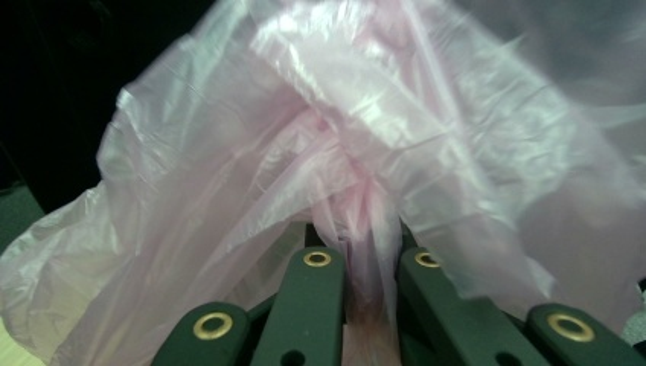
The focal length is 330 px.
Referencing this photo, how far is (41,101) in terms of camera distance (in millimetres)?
1285

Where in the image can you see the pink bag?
(366,153)

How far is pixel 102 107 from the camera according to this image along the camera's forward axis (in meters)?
1.467

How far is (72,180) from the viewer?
1.443m

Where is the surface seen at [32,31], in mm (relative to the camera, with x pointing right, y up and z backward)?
(-1067, 558, -1208)

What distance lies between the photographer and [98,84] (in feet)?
4.619

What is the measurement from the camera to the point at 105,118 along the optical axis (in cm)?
149.4

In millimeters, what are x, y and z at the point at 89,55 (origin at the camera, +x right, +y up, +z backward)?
(-959, 523, -1343)

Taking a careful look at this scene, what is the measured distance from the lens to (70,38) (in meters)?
1.310

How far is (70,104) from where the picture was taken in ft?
4.429

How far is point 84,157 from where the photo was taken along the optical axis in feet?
4.867
